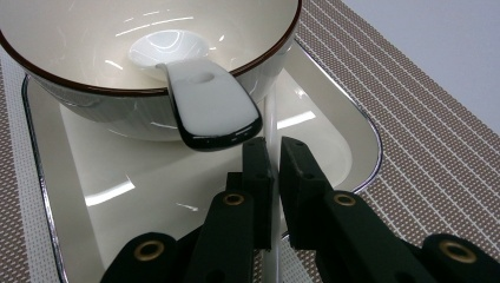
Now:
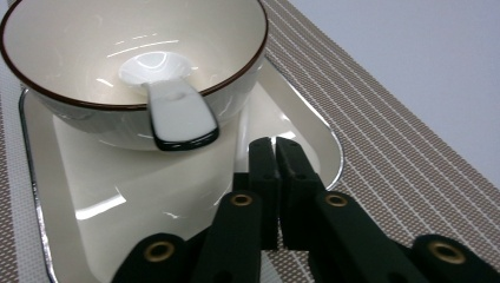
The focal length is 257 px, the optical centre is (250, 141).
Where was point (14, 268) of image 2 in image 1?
[24, 269]
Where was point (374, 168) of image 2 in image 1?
[412, 159]
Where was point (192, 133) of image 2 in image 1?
[229, 125]
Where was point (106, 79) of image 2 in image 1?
[115, 61]
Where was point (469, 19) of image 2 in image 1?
out of view
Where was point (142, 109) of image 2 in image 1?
[160, 93]
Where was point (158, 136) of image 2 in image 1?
[186, 128]
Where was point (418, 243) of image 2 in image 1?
on the gripper
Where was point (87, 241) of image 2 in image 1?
[100, 240]
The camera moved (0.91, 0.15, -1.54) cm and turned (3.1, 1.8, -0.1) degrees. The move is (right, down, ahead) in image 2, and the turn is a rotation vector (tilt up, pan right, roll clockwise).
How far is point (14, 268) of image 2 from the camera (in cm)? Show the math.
Match in image 1: (24, 269)
Lens distortion: small
Corrected for the turn = (24, 269) rotated by (-3.1, -1.8, 0.1) degrees = (2, 291)
Shift in y = 291 − 268 = 23 px
Pixels from centre = 291 − 141 = 150 px
Depth = (focal length × move down − pixels from centre × move ahead) ÷ shift = (257 × 0.15 − 150 × (-1.54)) ÷ 23 = (38.55 − (-231)) ÷ 23 = 269.55 ÷ 23 = 11.7 cm
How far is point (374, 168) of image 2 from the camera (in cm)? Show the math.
Match in image 1: (412, 159)
Lens distortion: small
Corrected for the turn = (412, 159) rotated by (-3.1, -1.8, 0.1) degrees = (402, 173)
Shift in x = 402 − 374 = 28 px
Pixels from centre = 402 − 250 = 152 px
Depth = (focal length × move right − pixels from centre × move ahead) ÷ shift = (257 × 0.91 − 152 × (-1.54)) ÷ 28 = (233.87 − (-234.08)) ÷ 28 = 467.95 ÷ 28 = 16.7 cm
